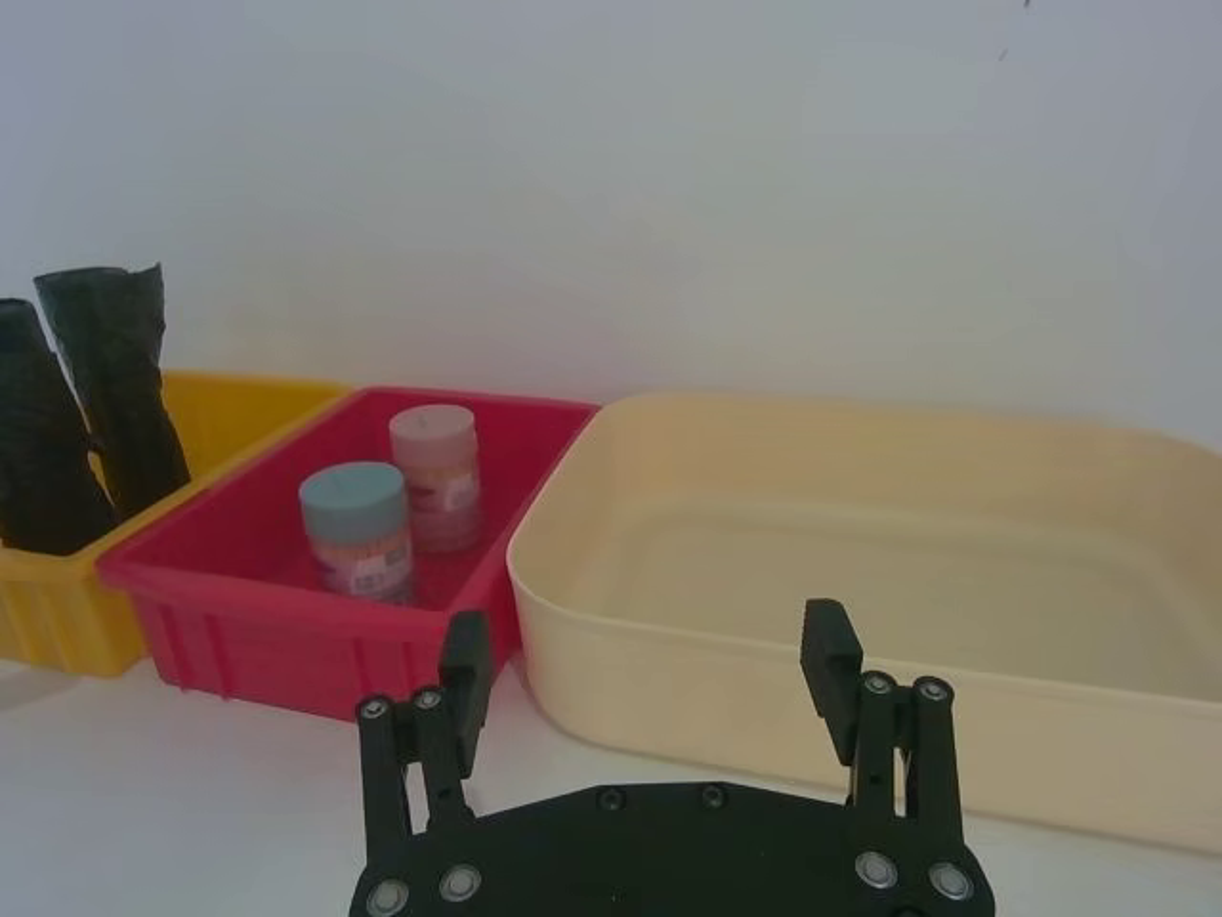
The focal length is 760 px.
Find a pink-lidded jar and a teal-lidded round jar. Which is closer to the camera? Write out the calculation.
Pink-lidded jar: at (434, 444), depth ≈ 42.2 cm
Teal-lidded round jar: at (354, 505), depth ≈ 35.0 cm
Comparison: 35.0 < 42.2
Closer to the camera: teal-lidded round jar
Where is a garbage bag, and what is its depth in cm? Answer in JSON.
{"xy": [104, 310], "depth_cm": 42.9}
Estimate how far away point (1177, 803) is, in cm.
26.4
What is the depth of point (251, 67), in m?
0.511
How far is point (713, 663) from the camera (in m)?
0.276
